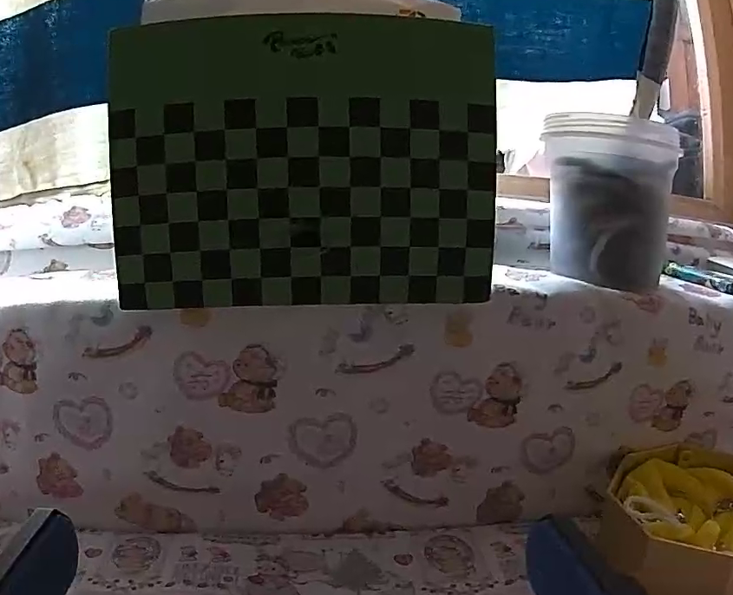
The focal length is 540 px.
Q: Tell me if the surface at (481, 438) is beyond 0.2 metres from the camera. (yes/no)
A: yes
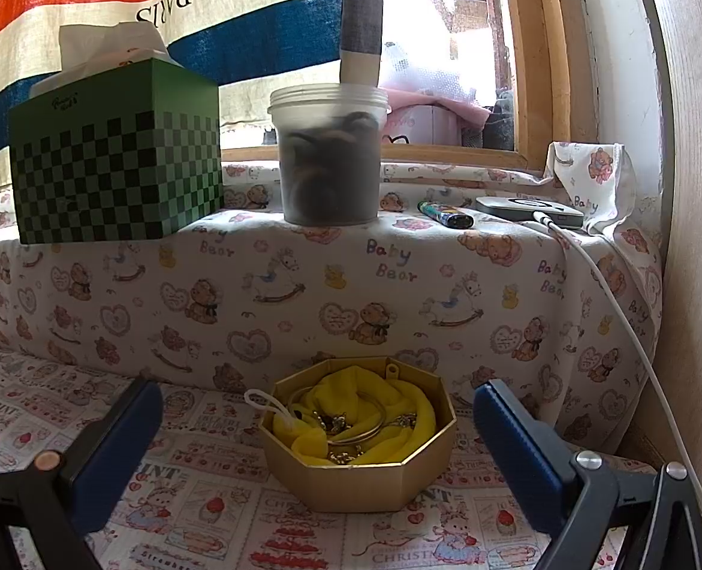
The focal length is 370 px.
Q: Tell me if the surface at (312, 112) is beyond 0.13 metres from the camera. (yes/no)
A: yes
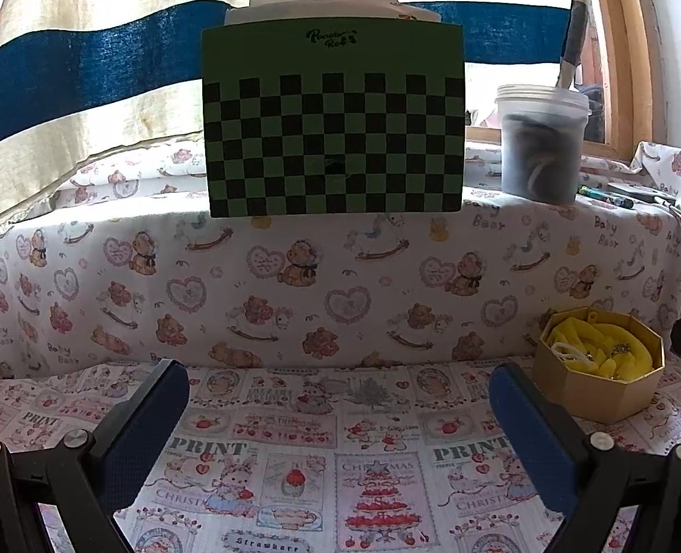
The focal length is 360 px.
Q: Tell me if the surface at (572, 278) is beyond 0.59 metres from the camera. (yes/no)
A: no
